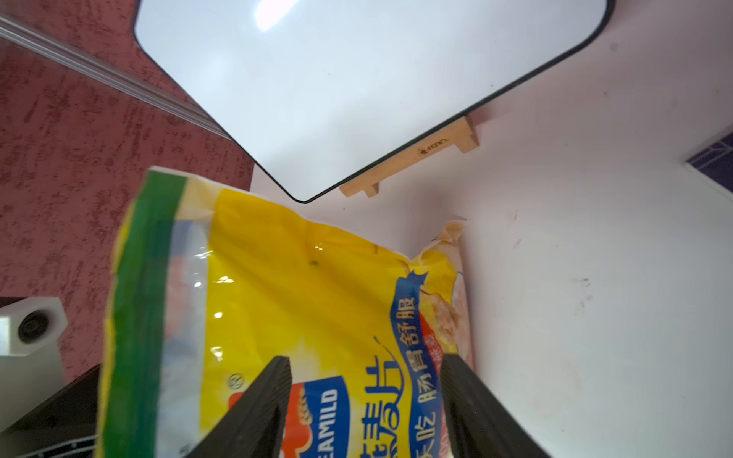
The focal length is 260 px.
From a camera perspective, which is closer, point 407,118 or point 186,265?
point 186,265

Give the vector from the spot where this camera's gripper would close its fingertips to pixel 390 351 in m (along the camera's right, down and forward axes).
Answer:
(0.020, 0.033, 0.088)

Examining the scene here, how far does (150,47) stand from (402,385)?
448mm

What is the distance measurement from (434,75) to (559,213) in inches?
6.77

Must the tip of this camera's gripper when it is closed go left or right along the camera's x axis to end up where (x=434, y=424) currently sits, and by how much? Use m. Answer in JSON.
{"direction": "right", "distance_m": 0.051}

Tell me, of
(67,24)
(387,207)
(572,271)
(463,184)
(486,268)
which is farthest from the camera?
(67,24)

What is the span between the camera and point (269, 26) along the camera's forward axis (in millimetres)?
266

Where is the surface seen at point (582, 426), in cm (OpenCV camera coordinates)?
(17.3, 14.8, 20.1)

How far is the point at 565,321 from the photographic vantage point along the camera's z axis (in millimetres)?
221

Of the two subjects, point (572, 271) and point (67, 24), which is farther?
point (67, 24)

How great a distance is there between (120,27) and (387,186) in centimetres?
60.9

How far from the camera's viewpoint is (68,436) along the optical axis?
6.18 inches

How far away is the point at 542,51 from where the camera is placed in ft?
0.713

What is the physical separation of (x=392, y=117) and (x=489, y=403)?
0.275 metres

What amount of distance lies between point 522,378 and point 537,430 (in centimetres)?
3.7

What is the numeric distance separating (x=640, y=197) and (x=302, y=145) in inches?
13.92

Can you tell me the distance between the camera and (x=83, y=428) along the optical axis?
162 millimetres

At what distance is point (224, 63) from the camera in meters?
0.310

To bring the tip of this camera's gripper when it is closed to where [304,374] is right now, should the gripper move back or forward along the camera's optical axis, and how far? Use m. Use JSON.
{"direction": "forward", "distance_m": 0.056}

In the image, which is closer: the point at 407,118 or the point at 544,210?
the point at 544,210

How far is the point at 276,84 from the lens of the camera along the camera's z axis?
30.8 cm

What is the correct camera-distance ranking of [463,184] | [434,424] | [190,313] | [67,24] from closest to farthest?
[190,313]
[434,424]
[463,184]
[67,24]

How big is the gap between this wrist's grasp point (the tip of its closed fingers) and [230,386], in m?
0.087

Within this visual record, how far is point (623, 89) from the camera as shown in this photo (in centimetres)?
22.8

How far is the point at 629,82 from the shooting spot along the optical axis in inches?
8.88

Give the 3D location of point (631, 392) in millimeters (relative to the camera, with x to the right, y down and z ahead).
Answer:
(198, 115, 188)

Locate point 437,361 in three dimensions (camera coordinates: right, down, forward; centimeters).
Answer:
(5.9, 10.0, 20.1)
